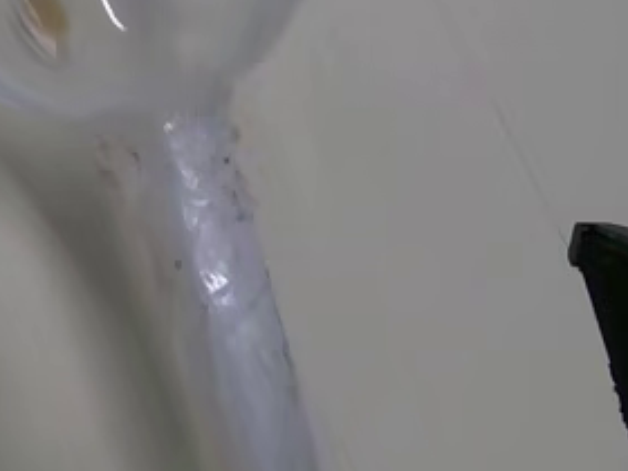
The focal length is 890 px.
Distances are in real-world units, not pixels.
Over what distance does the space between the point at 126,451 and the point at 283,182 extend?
6.8 cm

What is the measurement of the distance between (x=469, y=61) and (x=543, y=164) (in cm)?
5.1

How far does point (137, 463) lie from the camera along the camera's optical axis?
0.147 m

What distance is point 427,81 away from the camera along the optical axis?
0.264 meters

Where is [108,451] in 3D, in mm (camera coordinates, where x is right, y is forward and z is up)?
(-33, 143, -35)

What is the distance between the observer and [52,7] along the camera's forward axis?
0.144m

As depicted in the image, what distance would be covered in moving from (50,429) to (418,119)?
152 millimetres

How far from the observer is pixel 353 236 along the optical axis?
212mm

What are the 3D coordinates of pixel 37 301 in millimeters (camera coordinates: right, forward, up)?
(-44, 139, -11)

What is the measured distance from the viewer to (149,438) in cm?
15.0

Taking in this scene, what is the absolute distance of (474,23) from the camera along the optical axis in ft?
0.988

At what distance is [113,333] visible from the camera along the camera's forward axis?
5.84 inches

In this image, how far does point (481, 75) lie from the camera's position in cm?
29.7

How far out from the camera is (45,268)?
0.141 metres

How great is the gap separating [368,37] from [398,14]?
0.074 feet

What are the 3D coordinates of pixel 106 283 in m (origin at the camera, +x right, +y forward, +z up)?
(-0.035, 0.149, -0.008)
